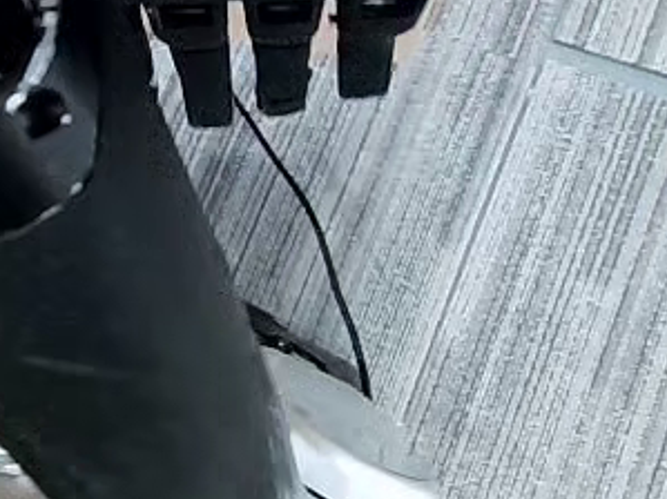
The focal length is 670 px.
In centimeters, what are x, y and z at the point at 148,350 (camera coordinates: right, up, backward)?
(-2.1, -1.1, -7.5)

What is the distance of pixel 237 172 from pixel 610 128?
0.311 meters

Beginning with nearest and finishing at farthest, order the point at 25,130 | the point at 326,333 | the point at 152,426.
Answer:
the point at 25,130 → the point at 152,426 → the point at 326,333

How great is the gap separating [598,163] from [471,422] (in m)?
0.234

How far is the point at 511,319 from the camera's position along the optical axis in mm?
582

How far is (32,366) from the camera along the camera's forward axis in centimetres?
6.8

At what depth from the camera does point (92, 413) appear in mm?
77

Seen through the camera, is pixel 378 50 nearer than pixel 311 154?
Yes

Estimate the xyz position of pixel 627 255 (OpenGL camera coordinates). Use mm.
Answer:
(229, 0, -590)

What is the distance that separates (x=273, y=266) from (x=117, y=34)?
20.42 inches

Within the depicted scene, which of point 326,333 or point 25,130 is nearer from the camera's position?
point 25,130

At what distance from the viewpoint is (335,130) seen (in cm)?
58.6

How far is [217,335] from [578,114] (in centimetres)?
56.5

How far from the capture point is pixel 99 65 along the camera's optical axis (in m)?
0.057

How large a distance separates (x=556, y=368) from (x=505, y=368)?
0.126 feet

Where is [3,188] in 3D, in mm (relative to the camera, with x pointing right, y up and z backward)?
(-28, 5, -53)

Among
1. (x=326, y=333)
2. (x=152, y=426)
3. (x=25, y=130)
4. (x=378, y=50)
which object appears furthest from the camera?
(x=326, y=333)

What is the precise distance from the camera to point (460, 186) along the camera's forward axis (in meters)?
0.588

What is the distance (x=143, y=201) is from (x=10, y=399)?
0.027 m

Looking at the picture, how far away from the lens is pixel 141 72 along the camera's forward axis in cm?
6.4

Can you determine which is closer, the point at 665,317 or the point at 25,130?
the point at 25,130

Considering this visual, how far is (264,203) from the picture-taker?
1.901ft

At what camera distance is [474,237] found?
1.920 ft
